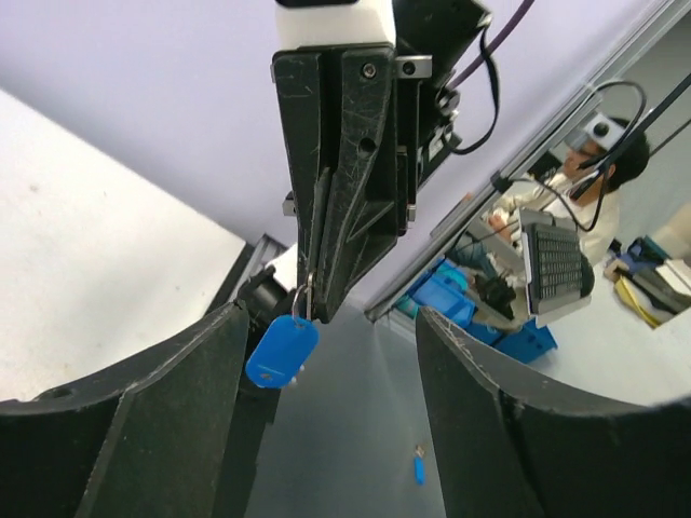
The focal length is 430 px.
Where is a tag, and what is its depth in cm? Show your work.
Position in the image: (288, 342)
Edge pixels: (262, 339), (301, 365)
Apparent size = sqrt((301 - 262)**2 + (365 - 339)**2) = 47 px
Actual size ~ 2.2 cm
Distance from the camera = focal length * actual size / apparent size = 430 * 2.2 / 47 = 20.1 cm
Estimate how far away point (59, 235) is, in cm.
60.4
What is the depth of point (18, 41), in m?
0.757
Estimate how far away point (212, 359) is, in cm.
11.3
